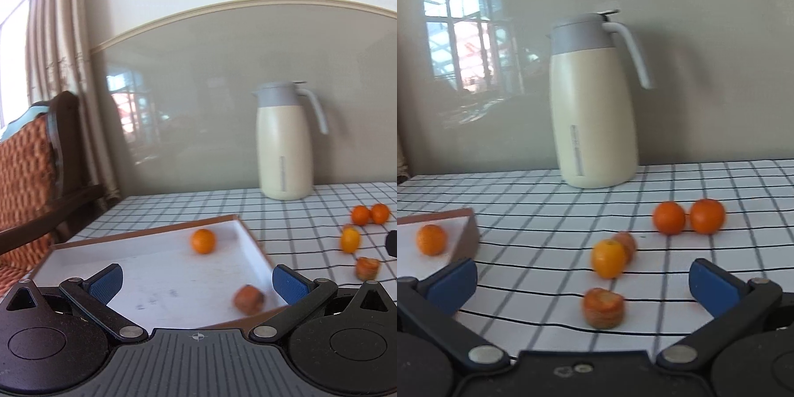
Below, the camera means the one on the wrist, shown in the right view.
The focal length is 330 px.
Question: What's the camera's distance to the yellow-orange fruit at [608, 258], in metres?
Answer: Around 0.29m.

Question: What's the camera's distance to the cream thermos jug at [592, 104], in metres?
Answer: Around 0.49m.

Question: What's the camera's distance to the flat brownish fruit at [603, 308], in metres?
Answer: Around 0.24m.

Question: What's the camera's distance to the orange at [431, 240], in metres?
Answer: Around 0.37m.

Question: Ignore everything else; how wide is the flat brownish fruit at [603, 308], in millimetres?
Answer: I'd estimate 34mm.

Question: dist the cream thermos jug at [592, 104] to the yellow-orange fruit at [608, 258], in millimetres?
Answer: I'd say 268mm.

